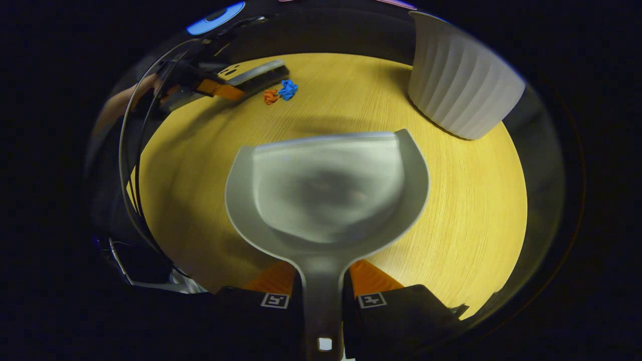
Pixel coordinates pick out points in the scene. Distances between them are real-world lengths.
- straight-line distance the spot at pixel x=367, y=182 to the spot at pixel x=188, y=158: 33.4cm
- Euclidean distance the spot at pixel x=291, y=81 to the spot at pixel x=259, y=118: 9.9cm
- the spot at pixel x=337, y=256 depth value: 12.0cm
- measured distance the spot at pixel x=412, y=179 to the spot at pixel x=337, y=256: 11.0cm
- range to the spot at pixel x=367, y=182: 16.7cm
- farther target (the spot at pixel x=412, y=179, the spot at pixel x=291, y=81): the spot at pixel x=291, y=81
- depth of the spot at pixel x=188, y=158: 24.0cm
